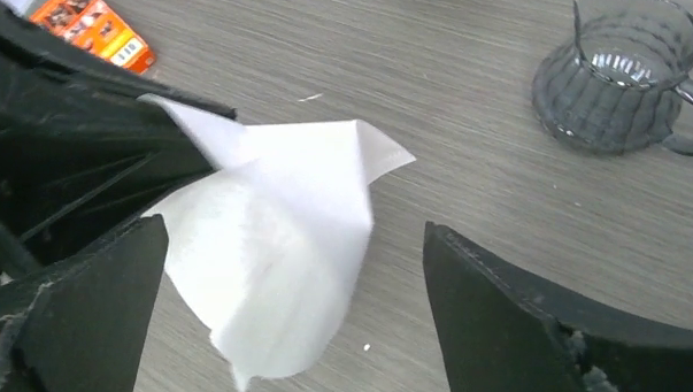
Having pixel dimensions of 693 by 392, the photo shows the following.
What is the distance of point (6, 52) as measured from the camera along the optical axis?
0.113 m

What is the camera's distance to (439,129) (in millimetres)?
462

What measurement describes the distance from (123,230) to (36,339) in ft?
0.172

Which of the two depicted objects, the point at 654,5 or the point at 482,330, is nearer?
the point at 482,330

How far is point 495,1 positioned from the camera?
0.494m

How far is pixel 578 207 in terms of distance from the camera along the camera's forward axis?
420 millimetres

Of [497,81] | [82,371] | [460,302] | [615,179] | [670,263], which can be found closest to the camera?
[82,371]

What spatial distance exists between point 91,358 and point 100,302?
11mm

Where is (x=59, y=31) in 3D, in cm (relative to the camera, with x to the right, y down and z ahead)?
(-34.2, -19.6, 55.3)

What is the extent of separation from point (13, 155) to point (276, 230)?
8.1 centimetres

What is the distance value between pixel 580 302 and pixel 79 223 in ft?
0.468

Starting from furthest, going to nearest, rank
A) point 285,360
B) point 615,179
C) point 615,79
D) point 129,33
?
1. point 129,33
2. point 615,179
3. point 615,79
4. point 285,360

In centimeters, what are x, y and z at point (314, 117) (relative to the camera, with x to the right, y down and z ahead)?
(-3.3, -7.7, 48.7)

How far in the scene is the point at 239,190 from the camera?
6.66 inches

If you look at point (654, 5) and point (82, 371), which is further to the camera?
point (654, 5)

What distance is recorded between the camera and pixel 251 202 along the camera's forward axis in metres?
0.168

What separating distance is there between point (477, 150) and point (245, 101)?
0.235 metres

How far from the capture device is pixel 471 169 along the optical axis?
445 mm

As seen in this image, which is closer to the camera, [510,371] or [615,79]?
[510,371]

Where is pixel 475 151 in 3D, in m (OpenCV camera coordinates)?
(0.112, -0.040, 0.449)

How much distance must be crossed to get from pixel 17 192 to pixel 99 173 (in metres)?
0.023

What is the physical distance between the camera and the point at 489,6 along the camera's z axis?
0.494 meters

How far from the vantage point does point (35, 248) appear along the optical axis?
0.141 m
